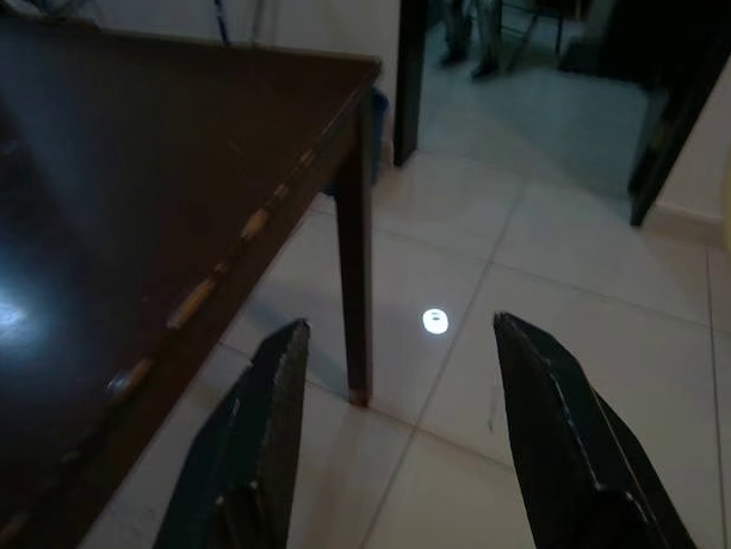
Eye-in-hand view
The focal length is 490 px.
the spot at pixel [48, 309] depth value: 0.265 m
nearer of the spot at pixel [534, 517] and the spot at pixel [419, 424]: The spot at pixel [534, 517]
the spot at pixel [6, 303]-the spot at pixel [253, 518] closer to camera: The spot at pixel [253, 518]
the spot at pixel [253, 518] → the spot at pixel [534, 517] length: 0.048 m
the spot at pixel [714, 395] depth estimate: 1.037 m
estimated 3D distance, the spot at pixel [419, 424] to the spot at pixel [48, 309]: 0.847 m
